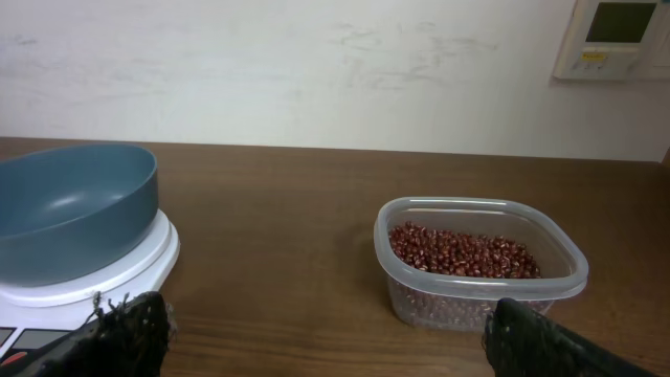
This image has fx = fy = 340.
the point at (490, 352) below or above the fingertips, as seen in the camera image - Below.
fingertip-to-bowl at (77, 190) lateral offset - Left by 27.5cm.
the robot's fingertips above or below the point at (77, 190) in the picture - Below.
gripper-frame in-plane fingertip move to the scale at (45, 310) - Left by 23.1cm, then down by 13.1cm.
